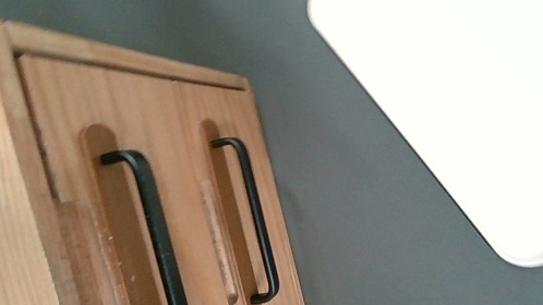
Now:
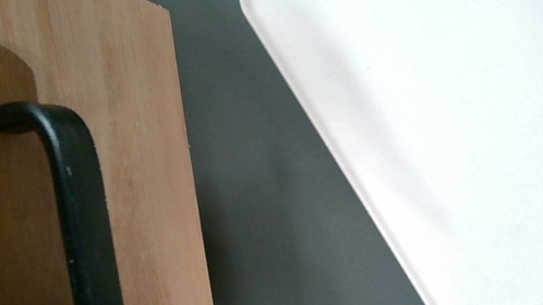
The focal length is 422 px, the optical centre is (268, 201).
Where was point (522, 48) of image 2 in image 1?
[535, 31]
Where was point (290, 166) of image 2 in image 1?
[359, 140]
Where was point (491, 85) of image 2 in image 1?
[514, 61]
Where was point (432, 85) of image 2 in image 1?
[468, 66]
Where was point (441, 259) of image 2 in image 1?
[487, 196]
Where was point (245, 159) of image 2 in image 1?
[321, 139]
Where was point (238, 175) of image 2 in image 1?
[316, 153]
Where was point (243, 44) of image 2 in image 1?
[313, 49]
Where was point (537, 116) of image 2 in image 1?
out of view
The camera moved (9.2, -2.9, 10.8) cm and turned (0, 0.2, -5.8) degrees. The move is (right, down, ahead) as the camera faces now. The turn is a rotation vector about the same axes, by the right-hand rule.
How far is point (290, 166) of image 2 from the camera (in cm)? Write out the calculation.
Same point in image 1: (359, 140)
Lens distortion: small
With the camera's turn undone = (359, 140) rotated by (0, -0.2, 5.8) degrees = (363, 149)
Disparity in x = 363 - 290 = 73 px
Pixels from centre = 363 - 268 = 95 px
Depth = (focal length · move right - pixels from centre · move ahead) / disparity = (422 · 9.2 - 95 · 10.8) / 73 = (3882.4 - 1026) / 73 = 2856.4 / 73 = 39.1 cm
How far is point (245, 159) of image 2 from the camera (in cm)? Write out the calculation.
Same point in image 1: (321, 139)
Lens distortion: small
With the camera's turn undone = (321, 139) rotated by (0, -0.2, 5.8) degrees = (325, 145)
Disparity in x = 325 - 245 = 80 px
Pixels from centre = 325 - 268 = 57 px
Depth = (focal length · move right - pixels from centre · move ahead) / disparity = (422 · 9.2 - 57 · 10.8) / 80 = (3882.4 - 615.6) / 80 = 3266.8 / 80 = 40.8 cm
